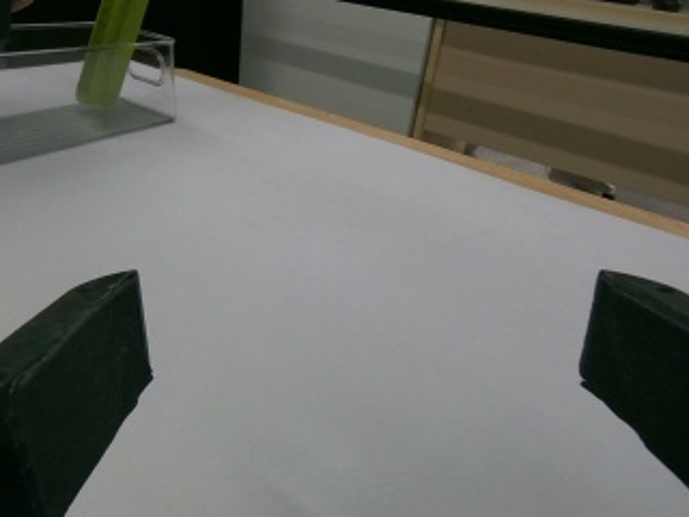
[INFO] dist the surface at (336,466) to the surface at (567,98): 1401 mm
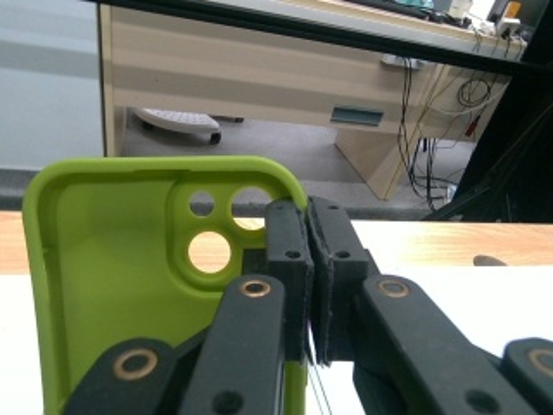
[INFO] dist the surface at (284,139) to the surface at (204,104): 817 mm
